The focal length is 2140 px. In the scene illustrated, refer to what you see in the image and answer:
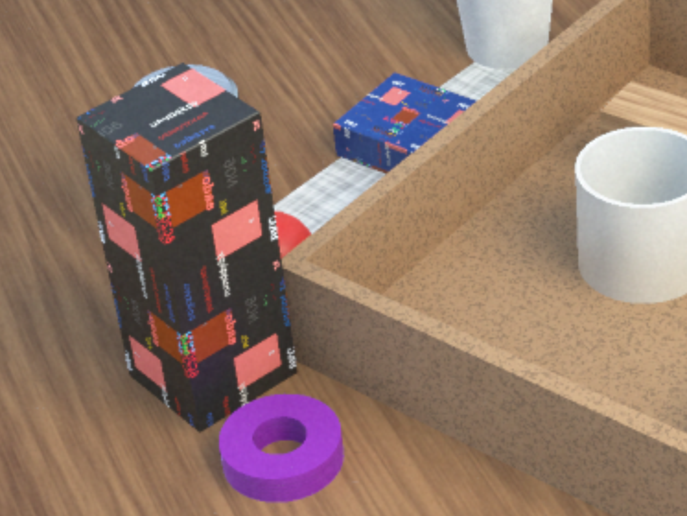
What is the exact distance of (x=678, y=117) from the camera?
4.567 ft

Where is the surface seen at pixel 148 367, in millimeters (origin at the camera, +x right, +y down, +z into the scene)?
(-118, 67, 1301)

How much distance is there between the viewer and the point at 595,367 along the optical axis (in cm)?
129.4

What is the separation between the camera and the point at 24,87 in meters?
1.599

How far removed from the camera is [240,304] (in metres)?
1.258

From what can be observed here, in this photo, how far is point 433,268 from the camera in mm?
1383

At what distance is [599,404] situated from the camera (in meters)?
1.163

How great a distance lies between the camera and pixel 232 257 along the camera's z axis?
1.236m

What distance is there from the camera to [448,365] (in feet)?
4.022

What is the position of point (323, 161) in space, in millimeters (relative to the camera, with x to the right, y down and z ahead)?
(-14, -67, 1492)

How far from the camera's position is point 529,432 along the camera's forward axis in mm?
1209
